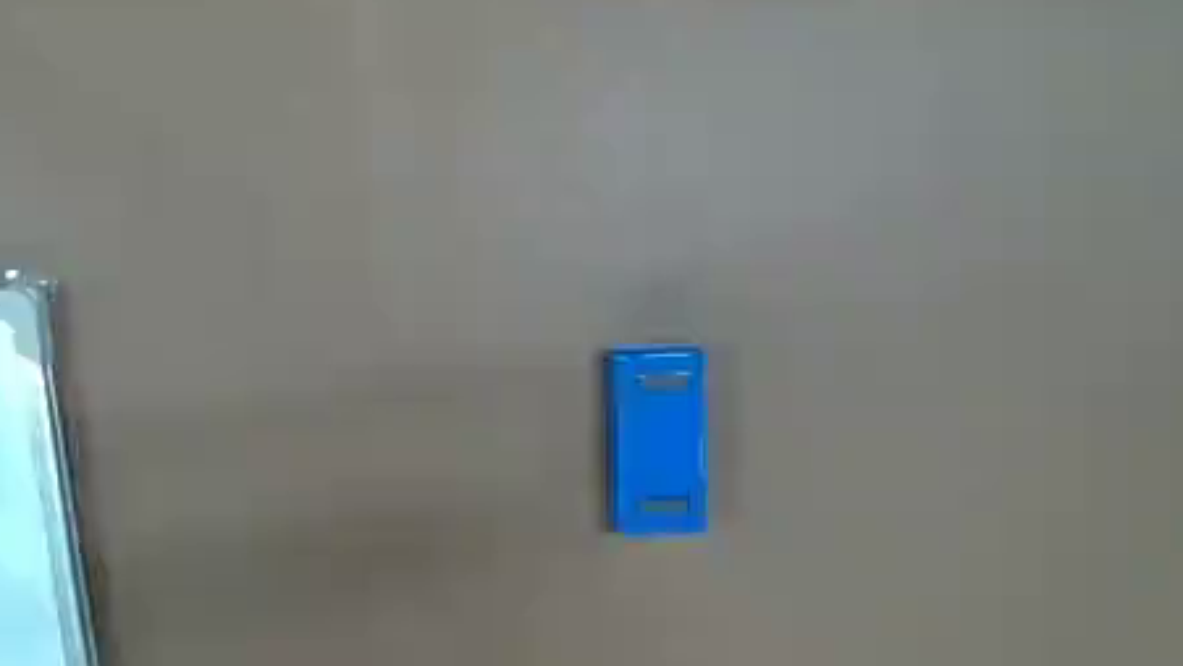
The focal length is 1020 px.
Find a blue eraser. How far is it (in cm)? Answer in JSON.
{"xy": [651, 384], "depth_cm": 58.1}
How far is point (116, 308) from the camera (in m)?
0.614
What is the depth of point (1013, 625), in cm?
62.0
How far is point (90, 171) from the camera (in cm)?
60.6
